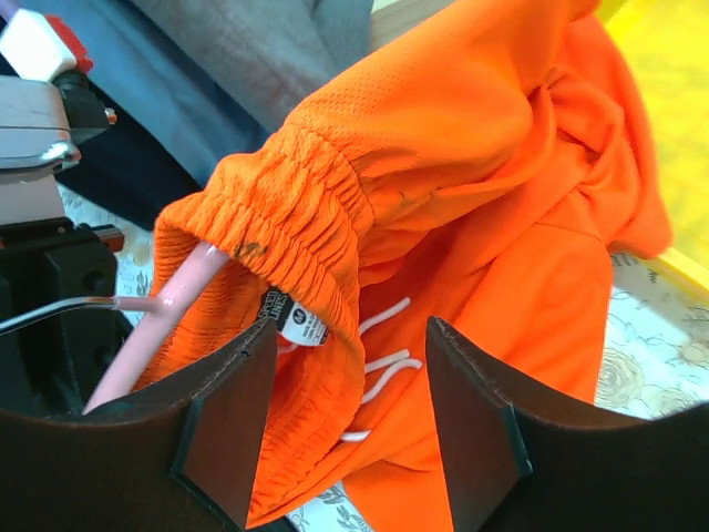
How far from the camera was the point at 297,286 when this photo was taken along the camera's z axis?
0.135 meters

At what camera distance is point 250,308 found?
20.0 centimetres

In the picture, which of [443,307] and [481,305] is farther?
[443,307]

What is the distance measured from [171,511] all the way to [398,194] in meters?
0.126

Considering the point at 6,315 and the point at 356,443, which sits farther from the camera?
the point at 356,443

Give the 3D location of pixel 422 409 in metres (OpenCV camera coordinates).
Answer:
(0.044, 0.089, 0.279)

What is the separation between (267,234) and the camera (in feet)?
0.414

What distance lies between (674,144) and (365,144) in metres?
0.290

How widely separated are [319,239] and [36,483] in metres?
0.102

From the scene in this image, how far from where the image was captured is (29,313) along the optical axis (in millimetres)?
146

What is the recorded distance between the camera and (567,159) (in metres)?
0.267

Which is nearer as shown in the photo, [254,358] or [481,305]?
[254,358]

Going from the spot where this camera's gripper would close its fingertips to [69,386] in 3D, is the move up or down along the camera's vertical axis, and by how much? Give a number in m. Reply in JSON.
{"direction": "down", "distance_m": 0.025}

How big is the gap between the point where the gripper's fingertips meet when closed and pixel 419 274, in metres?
0.158

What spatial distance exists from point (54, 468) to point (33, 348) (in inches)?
5.82

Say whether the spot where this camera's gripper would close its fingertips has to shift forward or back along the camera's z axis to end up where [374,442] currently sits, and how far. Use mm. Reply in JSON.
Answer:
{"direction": "forward", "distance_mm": 124}

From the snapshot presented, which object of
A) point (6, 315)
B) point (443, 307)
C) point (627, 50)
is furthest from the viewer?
point (627, 50)

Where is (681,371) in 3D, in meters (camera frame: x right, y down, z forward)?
(0.210, 0.065, 0.276)

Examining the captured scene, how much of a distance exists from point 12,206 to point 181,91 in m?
0.205

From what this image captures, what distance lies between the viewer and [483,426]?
8.5 centimetres

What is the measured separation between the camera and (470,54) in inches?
6.39

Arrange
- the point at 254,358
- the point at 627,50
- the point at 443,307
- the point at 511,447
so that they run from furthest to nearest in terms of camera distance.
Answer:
the point at 627,50, the point at 443,307, the point at 254,358, the point at 511,447

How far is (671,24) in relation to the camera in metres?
0.339

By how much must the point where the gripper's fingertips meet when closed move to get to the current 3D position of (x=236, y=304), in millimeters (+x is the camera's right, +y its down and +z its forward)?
(-51, -4, 44)

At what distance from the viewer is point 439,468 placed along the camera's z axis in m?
0.287

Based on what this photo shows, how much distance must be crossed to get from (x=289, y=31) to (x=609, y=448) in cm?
37.3

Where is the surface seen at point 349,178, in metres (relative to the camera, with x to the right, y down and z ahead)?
(-0.002, -0.031, 0.145)
